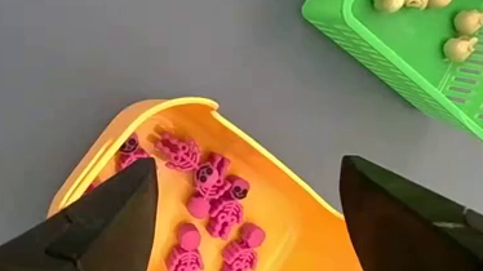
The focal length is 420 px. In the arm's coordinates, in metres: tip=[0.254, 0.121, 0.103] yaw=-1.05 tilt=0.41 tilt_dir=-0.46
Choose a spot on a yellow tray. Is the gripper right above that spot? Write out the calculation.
Yellow tray: at (309, 262)
Where the gripper would land: (161, 126)
Error right in the image ≈ 0.082 m
Error up in the image ≈ -0.080 m
Image right, in the arm's axes = (cos(yaw), sin(yaw)) = (cos(-1.05), sin(-1.05)) = (0.498, -0.867)
Image up, in the arm's axes = (-sin(yaw), cos(yaw)) = (0.867, 0.498)
Move = error right * image right + error up * image up = 0.082 * (0.498, -0.867) + (-0.080) * (0.867, 0.498) = (-0.029, -0.111) m
Goal = tip + move = (0.254, 0.121) + (-0.029, -0.111) = (0.225, 0.010) m
Distance to move = sqrt((-0.029)^2 + (-0.111)^2) = 0.115 m
Lined up (within 0.02 m)? 0.115 >= 0.02, so no
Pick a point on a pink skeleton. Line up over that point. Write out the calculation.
Pink skeleton: at (240, 257)
Where the gripper would land: (161, 126)
Error right in the image ≈ 0.043 m
Error up in the image ≈ -0.073 m
Image right, in the arm's axes = (cos(yaw), sin(yaw)) = (cos(-1.05), sin(-1.05)) = (0.498, -0.867)
Image up, in the arm's axes = (-sin(yaw), cos(yaw)) = (0.867, 0.498)
Move = error right * image right + error up * image up = 0.043 * (0.498, -0.867) + (-0.073) * (0.867, 0.498) = (-0.042, -0.074) m
Goal = tip + move = (0.254, 0.121) + (-0.042, -0.074) = (0.212, 0.047) m
Distance to move = sqrt((-0.042)^2 + (-0.074)^2) = 0.085 m
Lined up to begin with (within 0.02 m)? 0.085 >= 0.02, so no
